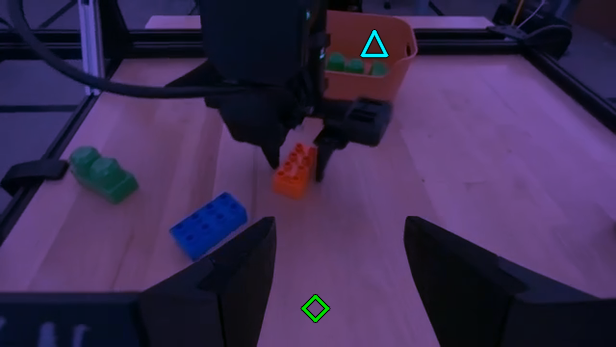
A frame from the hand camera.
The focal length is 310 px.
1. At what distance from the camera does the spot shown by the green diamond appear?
about 25.4 centimeters
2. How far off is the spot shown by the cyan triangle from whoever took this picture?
about 51.0 centimeters
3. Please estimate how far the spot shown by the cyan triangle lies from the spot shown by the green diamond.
about 42.4 centimeters
